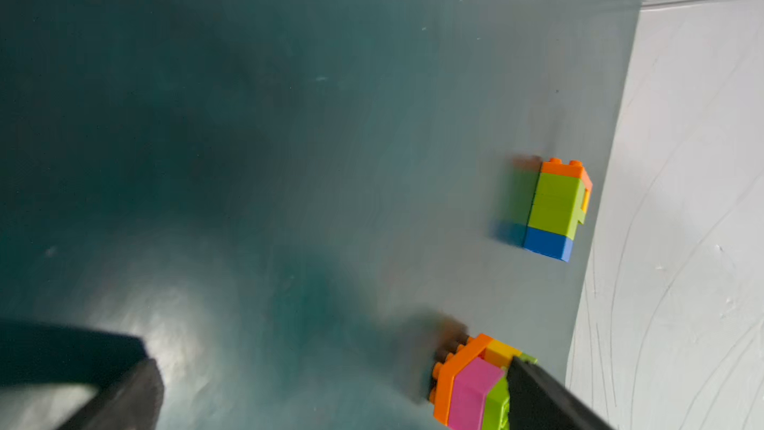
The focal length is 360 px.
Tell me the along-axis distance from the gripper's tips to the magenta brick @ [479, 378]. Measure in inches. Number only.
2.9
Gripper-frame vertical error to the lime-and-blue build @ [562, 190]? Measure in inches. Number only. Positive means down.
2.2
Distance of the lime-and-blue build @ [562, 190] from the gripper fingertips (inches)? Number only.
11.2
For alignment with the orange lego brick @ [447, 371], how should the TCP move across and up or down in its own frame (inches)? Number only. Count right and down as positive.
[2.5, 4.0]
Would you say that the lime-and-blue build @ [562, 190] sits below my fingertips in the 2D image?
no
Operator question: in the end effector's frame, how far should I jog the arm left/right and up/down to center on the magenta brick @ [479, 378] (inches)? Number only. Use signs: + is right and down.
[3.2, 4.0]
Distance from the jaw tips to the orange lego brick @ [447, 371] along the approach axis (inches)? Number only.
3.1
